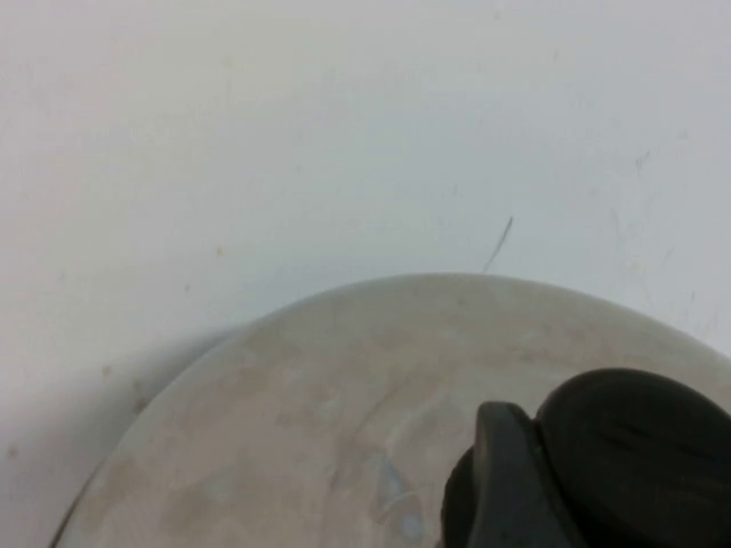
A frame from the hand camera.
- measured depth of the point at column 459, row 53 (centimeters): 22
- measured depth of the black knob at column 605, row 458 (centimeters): 9
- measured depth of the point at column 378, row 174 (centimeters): 23
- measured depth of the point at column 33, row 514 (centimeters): 23
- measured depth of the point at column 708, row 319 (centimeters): 36
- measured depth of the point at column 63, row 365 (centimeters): 21
